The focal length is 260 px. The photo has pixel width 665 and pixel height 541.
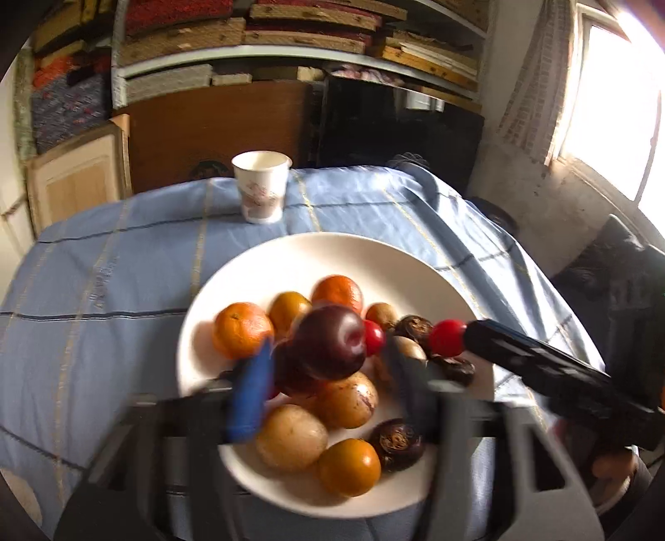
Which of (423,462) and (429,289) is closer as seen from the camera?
(423,462)

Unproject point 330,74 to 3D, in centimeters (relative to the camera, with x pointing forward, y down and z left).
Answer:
(95.1, -95.7, -0.7)

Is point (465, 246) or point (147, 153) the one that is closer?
point (465, 246)

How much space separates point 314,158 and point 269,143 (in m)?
0.232

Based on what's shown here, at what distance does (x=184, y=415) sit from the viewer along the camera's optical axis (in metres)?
0.067

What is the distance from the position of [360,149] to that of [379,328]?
3.522ft

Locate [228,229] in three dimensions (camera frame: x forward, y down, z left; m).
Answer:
(0.320, -0.060, 0.134)

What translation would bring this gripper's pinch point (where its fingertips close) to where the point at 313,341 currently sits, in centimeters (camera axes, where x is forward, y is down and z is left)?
(-1.8, -0.5, 0.7)

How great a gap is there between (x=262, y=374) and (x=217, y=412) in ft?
0.095

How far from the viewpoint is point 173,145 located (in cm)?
84.7

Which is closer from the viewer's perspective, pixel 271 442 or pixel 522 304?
pixel 271 442

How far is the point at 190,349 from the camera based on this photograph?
162mm

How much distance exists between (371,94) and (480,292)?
1.018m

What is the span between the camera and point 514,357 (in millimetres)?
107

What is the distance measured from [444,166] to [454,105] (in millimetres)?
364

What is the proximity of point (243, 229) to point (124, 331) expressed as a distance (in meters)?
0.199

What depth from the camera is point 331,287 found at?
0.206 metres

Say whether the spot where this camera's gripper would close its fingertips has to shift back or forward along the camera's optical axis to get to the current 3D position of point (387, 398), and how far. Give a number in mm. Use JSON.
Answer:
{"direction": "forward", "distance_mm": 53}

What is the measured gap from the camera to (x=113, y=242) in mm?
271

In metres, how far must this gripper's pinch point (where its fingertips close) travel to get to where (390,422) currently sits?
0.081

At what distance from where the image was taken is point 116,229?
0.957ft

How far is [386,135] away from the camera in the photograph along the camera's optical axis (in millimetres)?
1057

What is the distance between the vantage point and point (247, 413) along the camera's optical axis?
7.2cm

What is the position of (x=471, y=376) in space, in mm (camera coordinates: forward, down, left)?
(174, 83, -117)

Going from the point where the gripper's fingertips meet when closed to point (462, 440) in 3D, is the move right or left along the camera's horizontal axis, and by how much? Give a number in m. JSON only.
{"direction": "right", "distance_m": 0.036}

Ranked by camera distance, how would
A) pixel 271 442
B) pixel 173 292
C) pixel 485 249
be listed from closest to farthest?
pixel 271 442 < pixel 173 292 < pixel 485 249

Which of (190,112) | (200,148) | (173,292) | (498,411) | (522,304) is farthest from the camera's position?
(200,148)
